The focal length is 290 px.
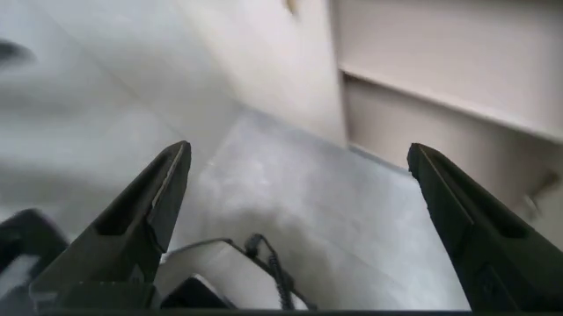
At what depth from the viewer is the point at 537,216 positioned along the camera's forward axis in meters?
0.473

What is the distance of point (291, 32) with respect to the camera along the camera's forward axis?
0.495m

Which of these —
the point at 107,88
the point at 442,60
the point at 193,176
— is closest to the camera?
the point at 442,60

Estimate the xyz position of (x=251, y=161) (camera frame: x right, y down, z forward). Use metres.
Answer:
(-0.099, 0.018, 0.998)

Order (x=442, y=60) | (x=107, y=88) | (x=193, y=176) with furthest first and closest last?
(x=193, y=176) > (x=107, y=88) > (x=442, y=60)

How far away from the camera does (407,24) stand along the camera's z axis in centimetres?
54.9

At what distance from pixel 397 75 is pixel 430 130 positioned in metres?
0.295

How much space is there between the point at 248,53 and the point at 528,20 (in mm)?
517

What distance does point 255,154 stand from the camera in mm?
1006

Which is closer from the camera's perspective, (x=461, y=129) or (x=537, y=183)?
(x=537, y=183)

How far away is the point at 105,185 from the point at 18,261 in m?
0.319

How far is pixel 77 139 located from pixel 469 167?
35.64 inches

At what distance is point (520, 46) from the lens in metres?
0.469

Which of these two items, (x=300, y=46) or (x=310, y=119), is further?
(x=310, y=119)

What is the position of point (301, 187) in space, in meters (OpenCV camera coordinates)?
(0.067, 0.096, 0.906)

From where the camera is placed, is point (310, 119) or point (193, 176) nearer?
point (310, 119)

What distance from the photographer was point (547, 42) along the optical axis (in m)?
0.460

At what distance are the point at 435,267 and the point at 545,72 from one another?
484 millimetres

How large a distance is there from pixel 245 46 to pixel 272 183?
45.2 cm

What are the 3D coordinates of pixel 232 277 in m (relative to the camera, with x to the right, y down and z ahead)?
(-0.098, 0.253, 0.601)

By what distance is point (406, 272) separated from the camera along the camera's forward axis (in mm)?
721

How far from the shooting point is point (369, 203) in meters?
0.824

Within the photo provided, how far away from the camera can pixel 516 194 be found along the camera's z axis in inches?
24.15
